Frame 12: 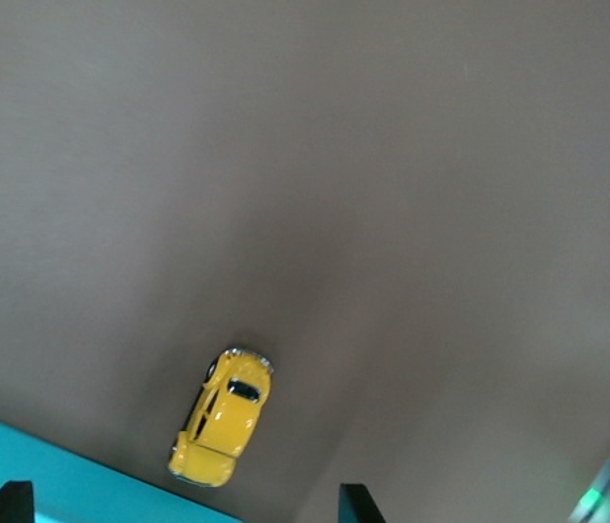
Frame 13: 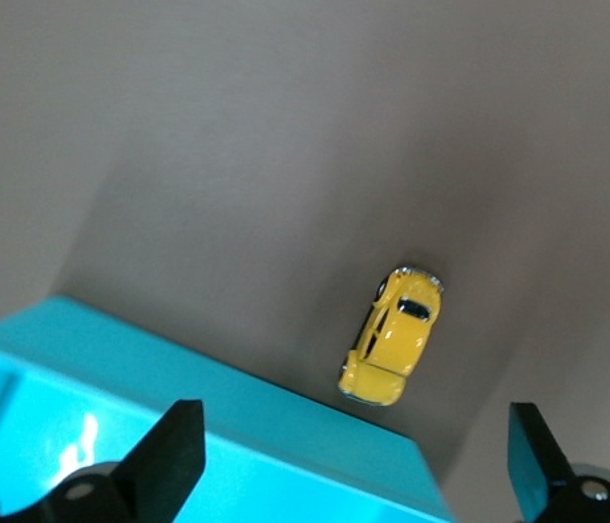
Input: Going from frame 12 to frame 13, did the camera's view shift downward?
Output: yes
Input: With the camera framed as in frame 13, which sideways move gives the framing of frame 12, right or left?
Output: right
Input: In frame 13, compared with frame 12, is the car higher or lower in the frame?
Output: higher
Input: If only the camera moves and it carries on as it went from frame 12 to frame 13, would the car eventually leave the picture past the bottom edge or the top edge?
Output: the top edge
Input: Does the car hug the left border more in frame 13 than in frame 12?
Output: no
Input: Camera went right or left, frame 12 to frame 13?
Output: left
